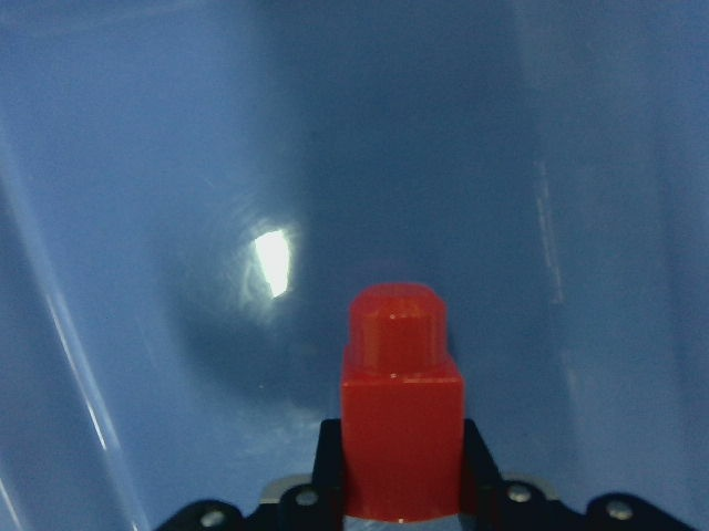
- depth of the red block (inches): 5
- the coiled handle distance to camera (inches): Not found.
